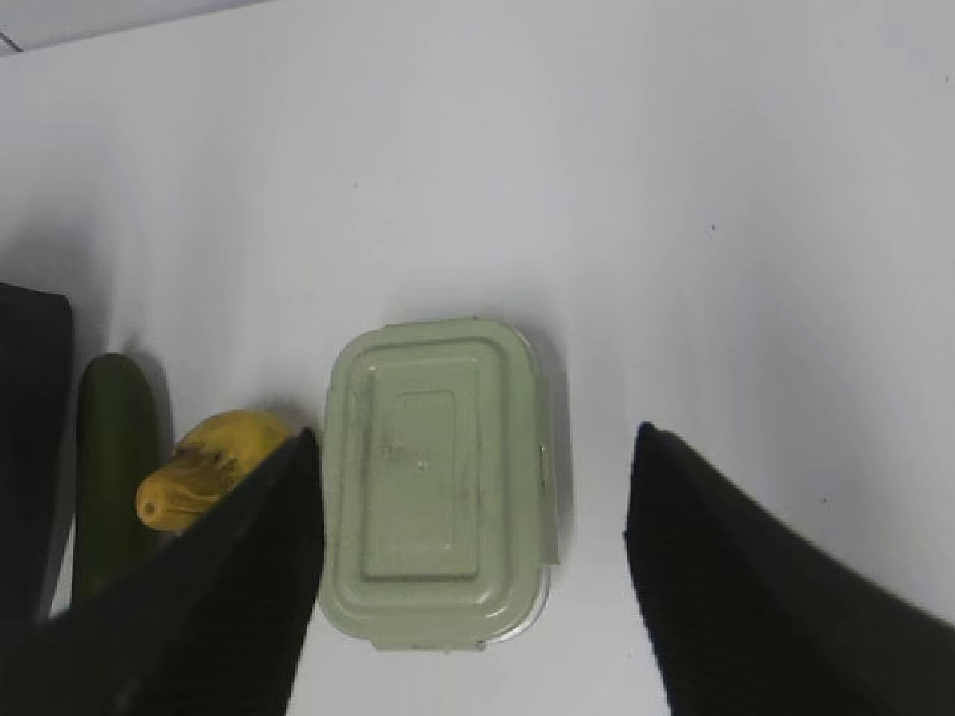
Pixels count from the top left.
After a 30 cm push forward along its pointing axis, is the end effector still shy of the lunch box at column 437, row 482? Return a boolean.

False

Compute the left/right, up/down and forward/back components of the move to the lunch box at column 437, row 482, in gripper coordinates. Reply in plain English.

The hand-frame displacement from the fingertips to the lunch box at column 437, row 482 is 1.3 cm to the left, 11.9 cm down and 16.4 cm forward.

